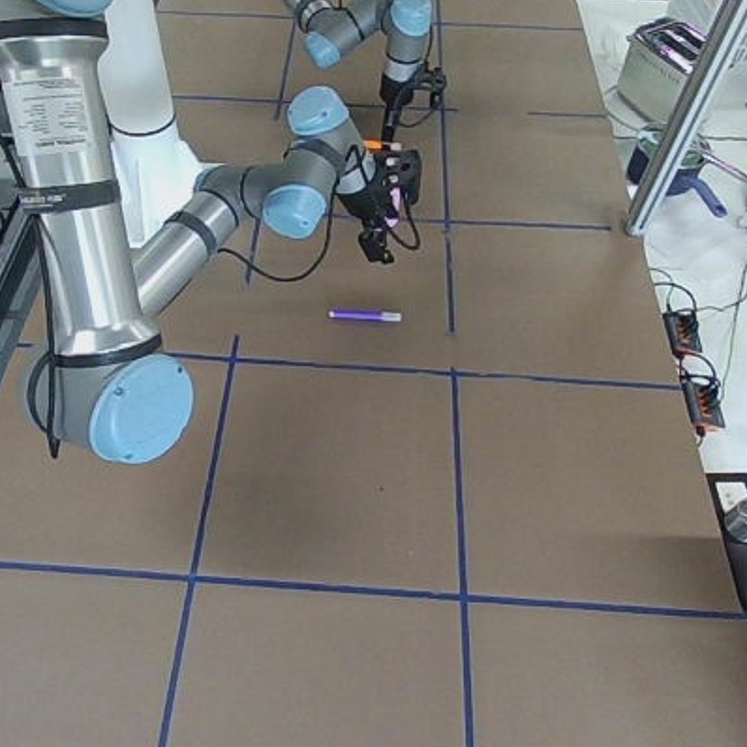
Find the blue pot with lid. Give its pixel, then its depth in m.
(687, 179), 1.605 m
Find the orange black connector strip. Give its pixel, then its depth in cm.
(702, 395), 128.8 cm
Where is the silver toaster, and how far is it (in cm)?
(657, 59), 173.9 cm
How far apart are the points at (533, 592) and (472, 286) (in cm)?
61.2
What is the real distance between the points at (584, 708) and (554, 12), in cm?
185.4
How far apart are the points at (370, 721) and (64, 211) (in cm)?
73.1
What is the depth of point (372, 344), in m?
1.275
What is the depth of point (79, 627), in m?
0.981
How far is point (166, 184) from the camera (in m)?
1.382
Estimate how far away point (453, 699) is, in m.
0.929
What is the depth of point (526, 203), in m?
1.502
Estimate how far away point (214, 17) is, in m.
1.950
